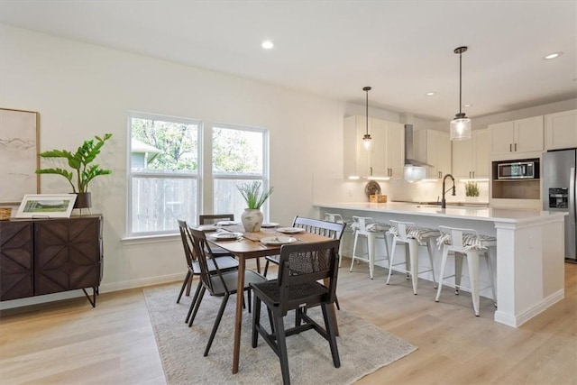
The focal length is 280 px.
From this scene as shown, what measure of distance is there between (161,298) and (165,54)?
9.36 feet

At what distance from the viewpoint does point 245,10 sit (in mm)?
2500

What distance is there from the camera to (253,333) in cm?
212

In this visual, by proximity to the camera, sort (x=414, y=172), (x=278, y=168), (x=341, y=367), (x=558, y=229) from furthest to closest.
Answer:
(x=414, y=172), (x=278, y=168), (x=558, y=229), (x=341, y=367)

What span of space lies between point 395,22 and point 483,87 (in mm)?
2628

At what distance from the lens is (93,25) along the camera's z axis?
277cm

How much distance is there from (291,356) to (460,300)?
2095mm

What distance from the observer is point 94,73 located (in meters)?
3.16

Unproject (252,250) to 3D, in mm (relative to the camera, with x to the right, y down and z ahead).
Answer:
(-243, 394, 1902)

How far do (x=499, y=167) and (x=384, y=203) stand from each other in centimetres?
236

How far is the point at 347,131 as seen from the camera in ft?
16.9

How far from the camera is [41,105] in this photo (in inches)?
115

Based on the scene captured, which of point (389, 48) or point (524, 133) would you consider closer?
point (389, 48)

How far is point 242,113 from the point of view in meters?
4.11

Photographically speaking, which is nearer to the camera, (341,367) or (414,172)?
(341,367)

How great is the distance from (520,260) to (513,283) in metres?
0.23

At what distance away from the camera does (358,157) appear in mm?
5066

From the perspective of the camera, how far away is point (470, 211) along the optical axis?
3.18m

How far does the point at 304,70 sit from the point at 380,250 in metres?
2.85

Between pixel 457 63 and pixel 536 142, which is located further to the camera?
pixel 536 142

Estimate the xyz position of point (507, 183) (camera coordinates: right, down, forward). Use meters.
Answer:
(4.39, -0.18, 5.60)

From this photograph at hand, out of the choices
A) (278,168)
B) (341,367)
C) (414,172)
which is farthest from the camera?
(414,172)

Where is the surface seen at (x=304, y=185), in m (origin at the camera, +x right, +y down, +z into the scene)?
(0.27, -0.12, 4.75)
